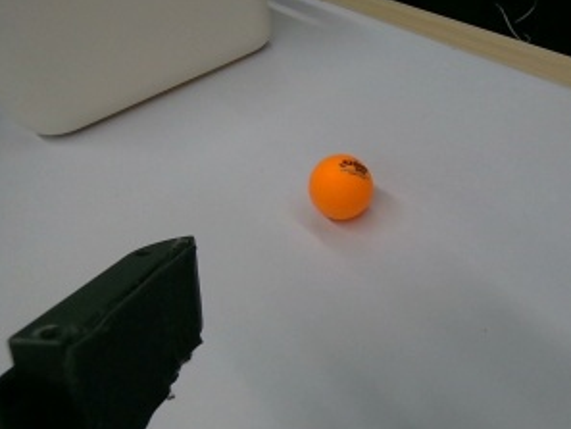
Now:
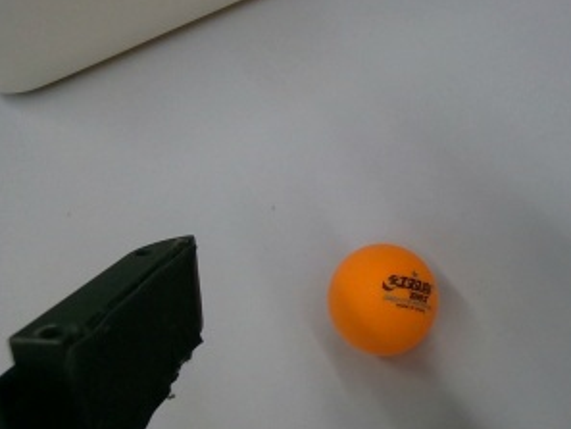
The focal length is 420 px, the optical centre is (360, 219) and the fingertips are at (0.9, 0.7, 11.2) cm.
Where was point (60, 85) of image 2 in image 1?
[91, 128]
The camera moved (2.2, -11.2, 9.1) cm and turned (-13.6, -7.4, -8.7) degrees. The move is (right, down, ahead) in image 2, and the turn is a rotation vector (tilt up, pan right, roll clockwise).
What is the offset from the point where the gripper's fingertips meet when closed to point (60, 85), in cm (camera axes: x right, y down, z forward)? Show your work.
Same point in image 1: (91, 128)
Lens distortion: small
Without the rotation = (91, 128) rotated by (13.6, 7.4, 8.7) degrees = (166, -11)
Parallax in x = 166 − 60 = 106 px
Pixels from centre = 166 − 360 = -194 px
Depth = (focal length × move right − pixels from centre × move ahead) ÷ parallax = (420 × 2.2 − (-194) × 9.1) ÷ 106 = (924 − (-1765.4)) ÷ 106 = 2689.4 ÷ 106 = 25.4 cm
Right of the camera ≈ -18.4 cm
Down from the camera ≈ -8.2 cm
Offset = (right, down, depth) − fingertips = (-18.4, -8.2, 25.4) − (0.9, 0.7, 11.2) = (-19.3, -8.9, 14.2) cm
Between the fingers? no
